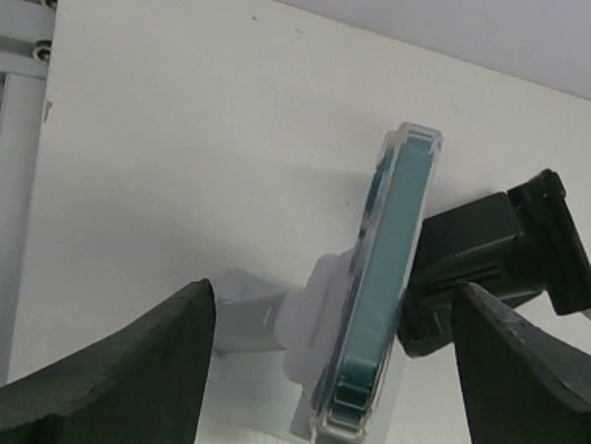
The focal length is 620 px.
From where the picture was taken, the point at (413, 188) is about 13 cm away.
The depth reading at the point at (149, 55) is 31 cm.
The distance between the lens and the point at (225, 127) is 32 cm.
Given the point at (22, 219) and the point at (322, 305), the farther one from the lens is the point at (22, 219).
